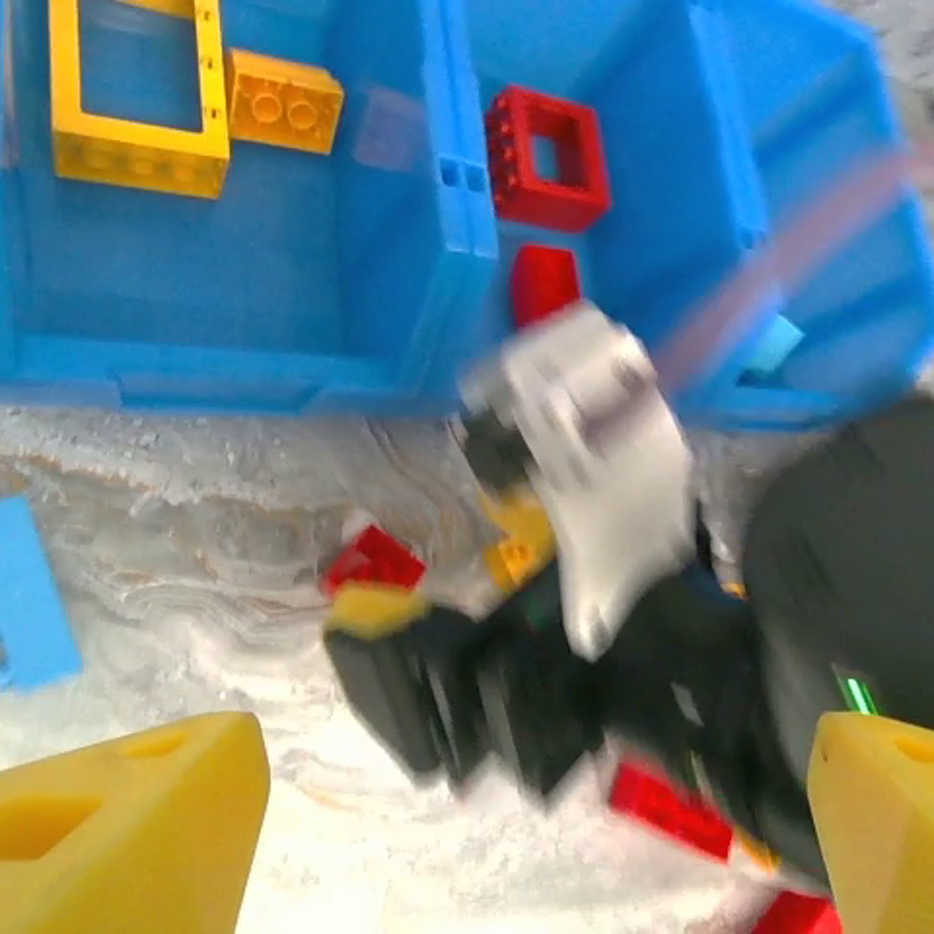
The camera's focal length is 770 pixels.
Prompt: For a robot that picked up the yellow brick located at (285, 102), which way would it carry it to reach the blue brick located at (12, 592), left or right in the frame?
A) left B) right
Response: A) left

Prompt: Say whether the yellow brick located at (285, 102) appears up or down from the blue brick located at (12, 592) in the image.
A) down B) up
Response: B) up

